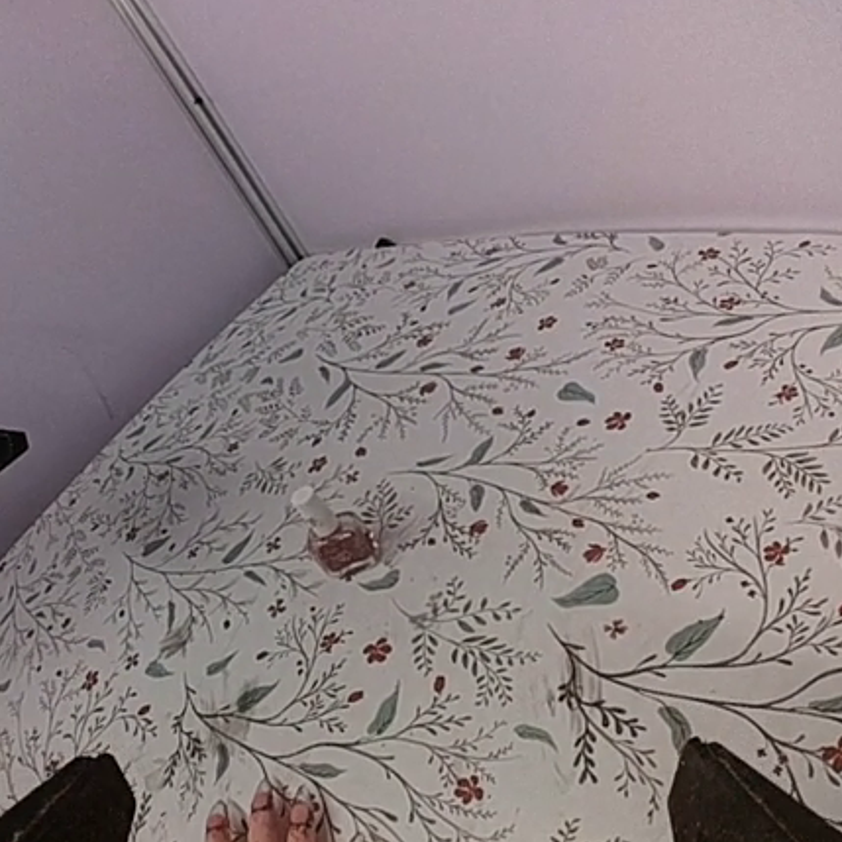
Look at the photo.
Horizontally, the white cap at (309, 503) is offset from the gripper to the left.
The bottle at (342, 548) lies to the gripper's left.
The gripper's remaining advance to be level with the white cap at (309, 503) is 29.9 centimeters.
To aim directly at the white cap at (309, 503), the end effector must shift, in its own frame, down.
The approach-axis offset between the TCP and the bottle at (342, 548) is 28.5 centimeters.
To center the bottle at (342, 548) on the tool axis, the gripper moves 2.7 centimeters left and 13.9 centimeters down.
